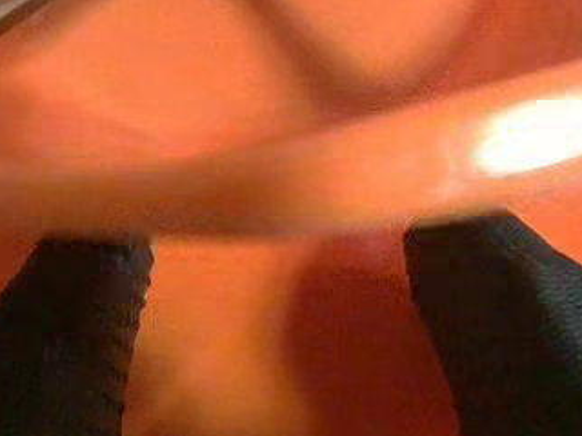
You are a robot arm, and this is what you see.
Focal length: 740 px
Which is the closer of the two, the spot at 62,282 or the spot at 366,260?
the spot at 62,282
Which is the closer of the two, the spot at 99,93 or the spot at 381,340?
the spot at 381,340
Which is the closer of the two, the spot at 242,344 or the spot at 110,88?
the spot at 242,344
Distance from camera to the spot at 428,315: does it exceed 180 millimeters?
no
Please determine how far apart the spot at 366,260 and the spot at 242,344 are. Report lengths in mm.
21 millimeters
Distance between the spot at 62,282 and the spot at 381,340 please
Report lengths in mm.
45 millimeters
